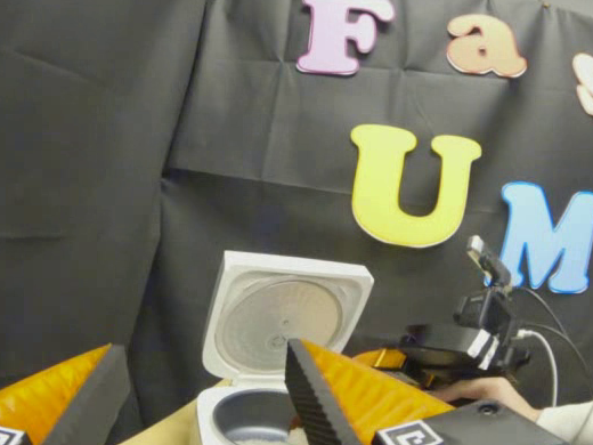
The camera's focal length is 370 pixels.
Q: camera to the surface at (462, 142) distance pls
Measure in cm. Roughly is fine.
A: about 93 centimeters
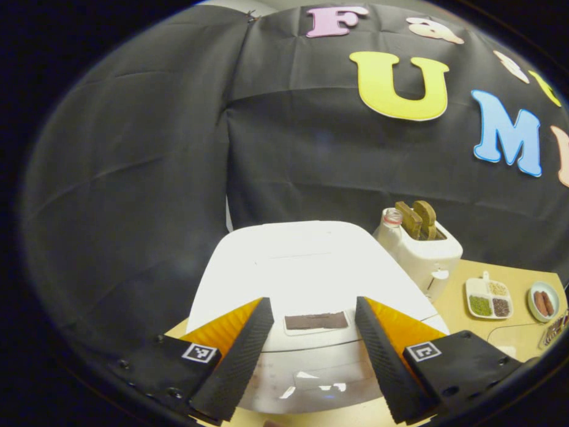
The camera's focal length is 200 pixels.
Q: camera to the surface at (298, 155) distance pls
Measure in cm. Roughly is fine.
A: about 51 centimeters
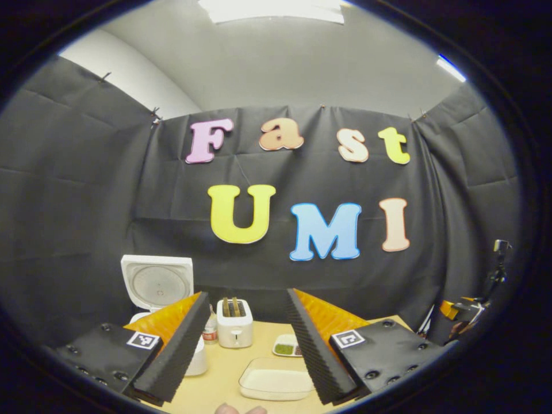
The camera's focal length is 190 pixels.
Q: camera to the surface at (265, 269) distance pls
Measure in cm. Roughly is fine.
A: about 90 centimeters
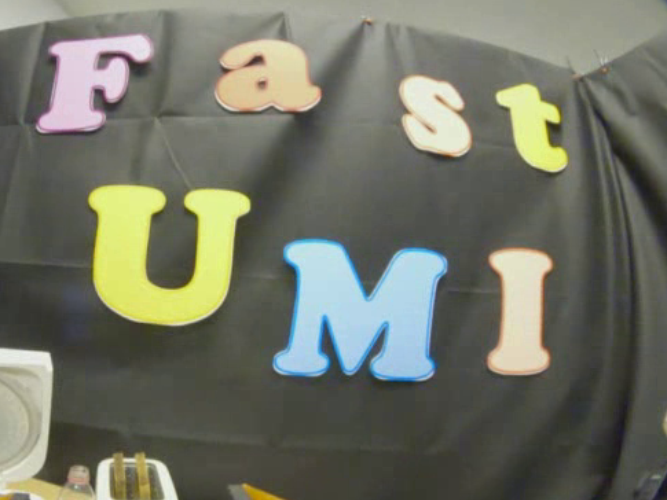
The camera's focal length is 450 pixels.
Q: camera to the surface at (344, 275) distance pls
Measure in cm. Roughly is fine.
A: about 97 centimeters
